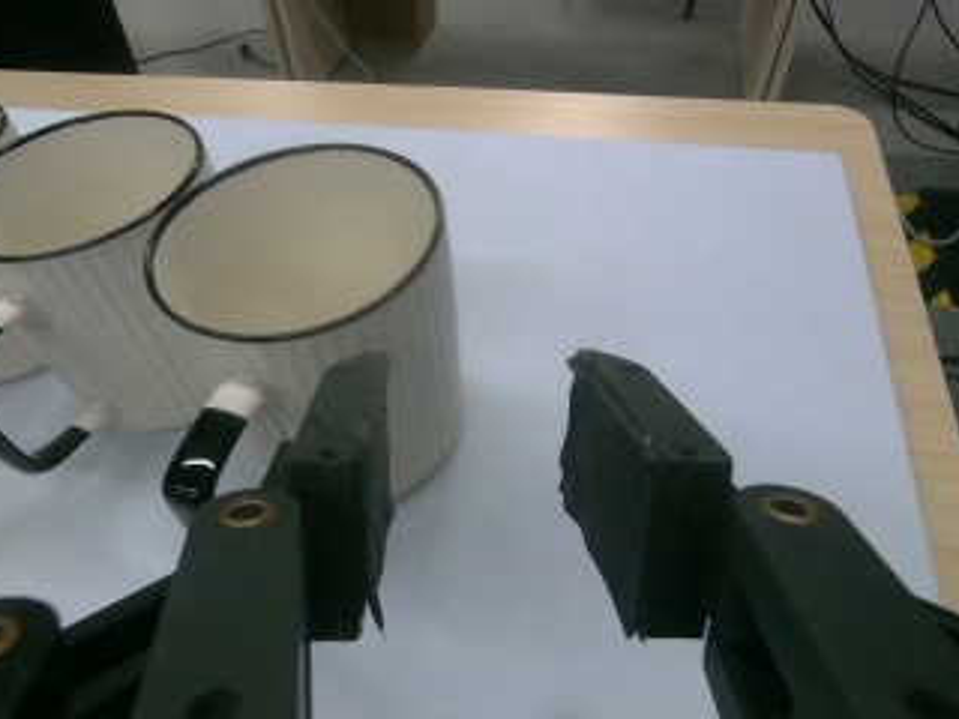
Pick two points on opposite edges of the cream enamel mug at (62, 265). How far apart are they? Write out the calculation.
True size ≈ 12.8 cm
Edge pixels: (53, 466), (70, 122)
Size in pixels = √((70 - 53)² + (466 - 122)²) = 344 px
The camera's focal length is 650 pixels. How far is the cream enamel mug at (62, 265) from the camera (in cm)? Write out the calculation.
Depth = focal length · true size / size in pixels = 650 · 12.8 / 344 = 24.2 cm
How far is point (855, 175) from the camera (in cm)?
36.0
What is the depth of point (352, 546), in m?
0.076
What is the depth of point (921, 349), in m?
0.278
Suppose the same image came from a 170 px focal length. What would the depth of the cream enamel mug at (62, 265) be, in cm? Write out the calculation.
Depth = focal length · true size / size in pixels = 170 · 12.8 / 344 = 6.3 cm
